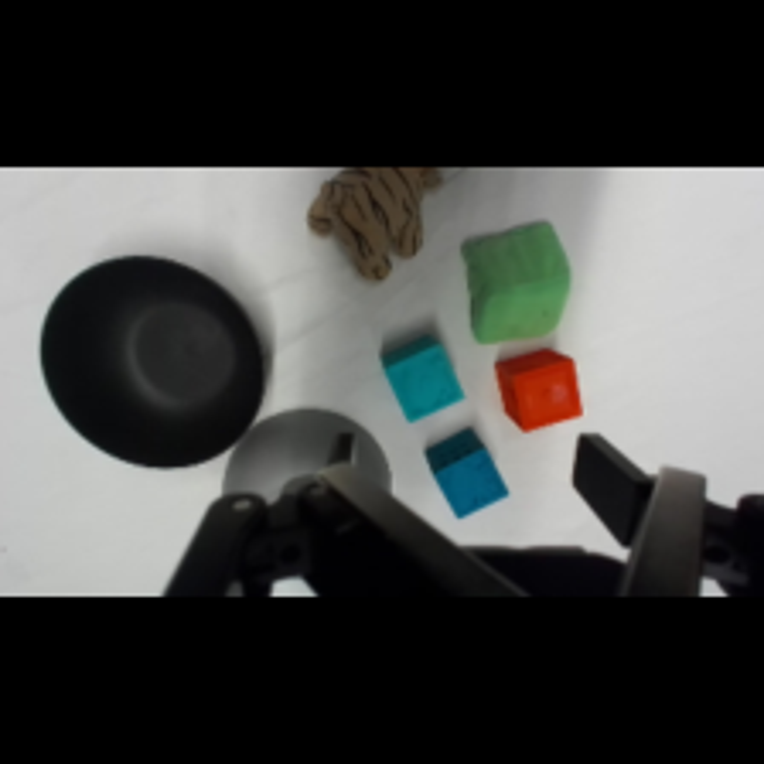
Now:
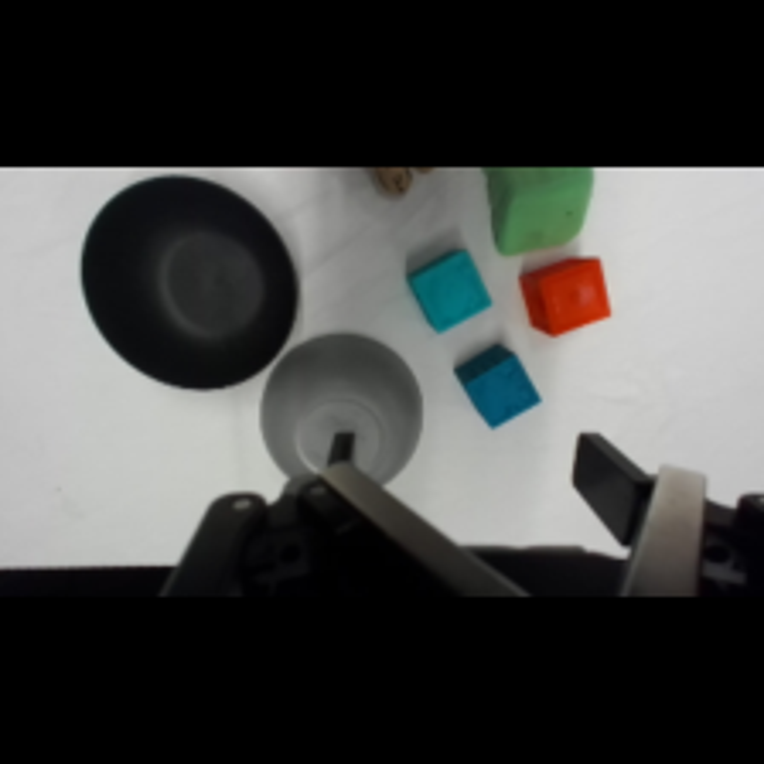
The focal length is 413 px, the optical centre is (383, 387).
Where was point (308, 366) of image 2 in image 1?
[275, 444]
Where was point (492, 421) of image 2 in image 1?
[459, 511]
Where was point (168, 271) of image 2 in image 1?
[137, 338]
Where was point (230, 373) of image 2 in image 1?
[192, 449]
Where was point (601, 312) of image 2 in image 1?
[573, 411]
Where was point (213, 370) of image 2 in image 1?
[175, 443]
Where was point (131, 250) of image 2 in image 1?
[97, 319]
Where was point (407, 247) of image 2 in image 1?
[384, 328]
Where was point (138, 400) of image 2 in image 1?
[96, 464]
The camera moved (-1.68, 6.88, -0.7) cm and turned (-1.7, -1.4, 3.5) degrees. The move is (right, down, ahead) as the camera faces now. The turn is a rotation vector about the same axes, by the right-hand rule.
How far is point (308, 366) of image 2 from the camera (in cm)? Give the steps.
Same point in image 1: (275, 444)
Lens distortion: small
With the camera's turn undone = (275, 444) rotated by (1.7, 1.4, -3.5) degrees = (289, 437)
Disparity in y = 437 − 366 = 71 px
Pixels from centre = 437 − 387 = 50 px
Depth = (focal length × move down − pixels from centre × move ahead) ÷ disparity = (413 × 6.88 − 50 × (-0.7)) ÷ 71 = (2841.44 − (-35)) ÷ 71 = 2876.44 ÷ 71 = 40.5 cm
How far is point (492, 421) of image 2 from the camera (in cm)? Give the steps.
Same point in image 1: (459, 511)
Lens distortion: small
With the camera's turn undone = (459, 511) rotated by (1.7, 1.4, -3.5) degrees = (476, 493)
Disparity in y = 493 − 421 = 72 px
Pixels from centre = 493 − 387 = 106 px
Depth = (focal length × move down − pixels from centre × move ahead) ÷ disparity = (413 × 6.88 − 106 × (-0.7)) ÷ 72 = (2841.44 − (-74.2)) ÷ 72 = 2915.64 ÷ 72 = 40.5 cm
